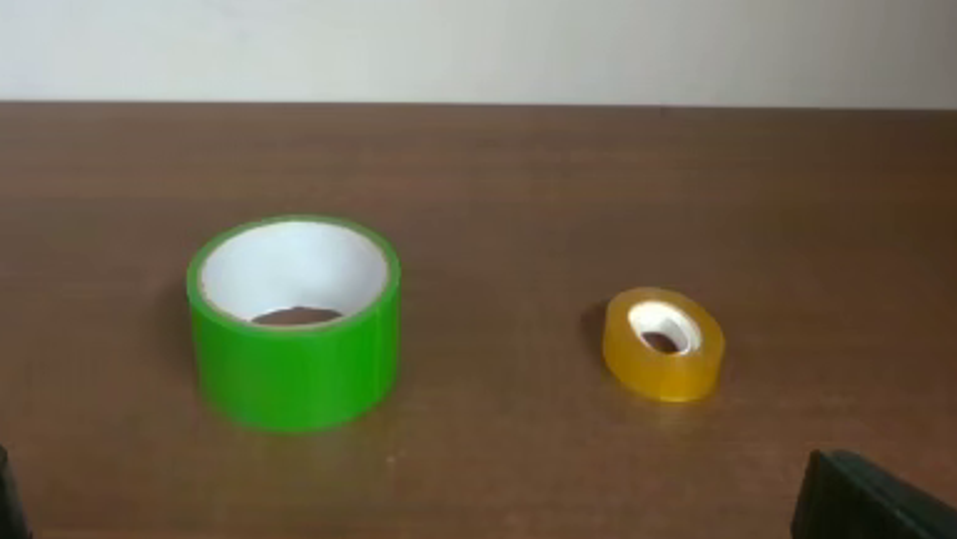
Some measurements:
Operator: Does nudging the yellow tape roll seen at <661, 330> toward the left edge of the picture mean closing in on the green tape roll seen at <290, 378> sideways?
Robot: yes
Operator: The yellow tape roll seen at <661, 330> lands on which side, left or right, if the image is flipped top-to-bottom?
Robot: right
